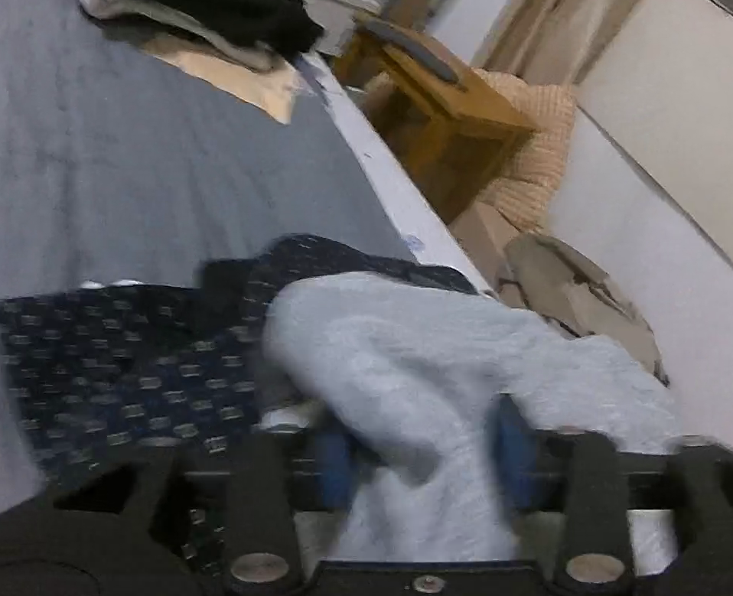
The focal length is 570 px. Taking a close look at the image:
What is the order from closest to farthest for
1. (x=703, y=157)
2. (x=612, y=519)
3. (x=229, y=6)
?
(x=612, y=519)
(x=229, y=6)
(x=703, y=157)

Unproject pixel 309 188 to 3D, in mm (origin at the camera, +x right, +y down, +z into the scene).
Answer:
(-54, -101, 527)

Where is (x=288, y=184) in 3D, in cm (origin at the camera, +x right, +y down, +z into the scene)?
(-7.2, -10.2, 51.5)

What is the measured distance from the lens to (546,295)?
100.4 cm

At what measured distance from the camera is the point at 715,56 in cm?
96.6

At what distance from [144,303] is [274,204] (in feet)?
0.676

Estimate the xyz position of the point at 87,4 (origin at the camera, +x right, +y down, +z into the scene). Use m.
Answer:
(-0.335, -0.331, 0.547)

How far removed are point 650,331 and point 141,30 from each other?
1105mm

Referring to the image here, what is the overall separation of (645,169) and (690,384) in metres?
0.493

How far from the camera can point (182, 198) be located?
1.411 ft

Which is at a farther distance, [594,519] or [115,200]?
[115,200]

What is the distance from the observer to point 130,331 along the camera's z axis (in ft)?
0.938

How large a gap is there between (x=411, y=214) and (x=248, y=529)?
535 mm

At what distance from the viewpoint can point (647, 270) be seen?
118.0 centimetres

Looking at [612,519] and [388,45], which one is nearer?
[612,519]

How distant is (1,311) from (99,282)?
0.278ft

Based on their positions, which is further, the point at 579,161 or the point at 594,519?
the point at 579,161

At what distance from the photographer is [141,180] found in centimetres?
42.0

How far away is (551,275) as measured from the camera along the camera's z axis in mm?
1057

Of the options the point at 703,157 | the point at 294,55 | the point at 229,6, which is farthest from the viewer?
the point at 703,157

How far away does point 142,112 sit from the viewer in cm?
48.3

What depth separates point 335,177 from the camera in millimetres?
565

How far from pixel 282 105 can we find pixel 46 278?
1.253ft
